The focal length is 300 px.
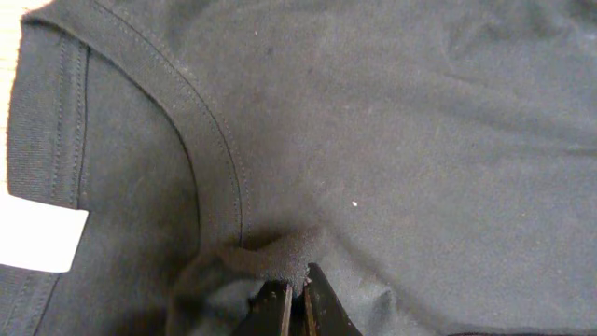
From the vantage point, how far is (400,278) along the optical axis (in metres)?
0.18

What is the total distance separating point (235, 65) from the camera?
0.16 meters

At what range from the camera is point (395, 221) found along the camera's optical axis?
17.8 cm

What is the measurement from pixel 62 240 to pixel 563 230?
303 mm

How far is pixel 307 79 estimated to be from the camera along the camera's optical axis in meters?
0.17

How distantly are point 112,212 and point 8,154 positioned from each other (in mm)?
49

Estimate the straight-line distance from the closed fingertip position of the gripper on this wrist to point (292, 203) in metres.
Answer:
0.07

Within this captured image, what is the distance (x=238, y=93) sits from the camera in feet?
0.54

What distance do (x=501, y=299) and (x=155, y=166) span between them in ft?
0.73

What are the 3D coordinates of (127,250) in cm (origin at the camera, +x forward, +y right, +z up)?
(14.3, -8.2, -3.9)

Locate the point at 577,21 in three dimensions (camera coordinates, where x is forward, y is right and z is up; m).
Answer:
(0.219, 0.202, 0.107)

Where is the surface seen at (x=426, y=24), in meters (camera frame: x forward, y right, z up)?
(0.197, 0.083, 0.094)

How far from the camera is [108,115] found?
0.15m

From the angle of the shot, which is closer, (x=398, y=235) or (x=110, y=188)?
(x=110, y=188)

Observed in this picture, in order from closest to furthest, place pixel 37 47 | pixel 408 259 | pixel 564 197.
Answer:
1. pixel 37 47
2. pixel 408 259
3. pixel 564 197

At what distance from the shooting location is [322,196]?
167mm

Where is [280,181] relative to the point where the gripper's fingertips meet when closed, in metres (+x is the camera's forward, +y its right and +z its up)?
(0.068, -0.010, 0.027)

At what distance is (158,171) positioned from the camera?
15.1 cm

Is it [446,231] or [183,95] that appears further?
[446,231]

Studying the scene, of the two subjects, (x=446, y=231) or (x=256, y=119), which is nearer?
(x=256, y=119)

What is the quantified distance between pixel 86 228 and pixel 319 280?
12.1 centimetres

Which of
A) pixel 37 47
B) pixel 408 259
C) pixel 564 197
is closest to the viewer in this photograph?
pixel 37 47

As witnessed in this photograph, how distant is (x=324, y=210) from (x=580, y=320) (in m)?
0.20

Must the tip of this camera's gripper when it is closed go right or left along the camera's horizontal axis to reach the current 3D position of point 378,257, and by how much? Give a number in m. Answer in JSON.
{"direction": "right", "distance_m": 0.046}

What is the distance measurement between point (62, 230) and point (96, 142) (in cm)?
4.3

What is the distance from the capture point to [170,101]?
5.89 inches

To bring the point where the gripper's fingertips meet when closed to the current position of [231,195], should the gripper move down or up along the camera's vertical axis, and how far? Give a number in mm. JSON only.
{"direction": "up", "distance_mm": 20}
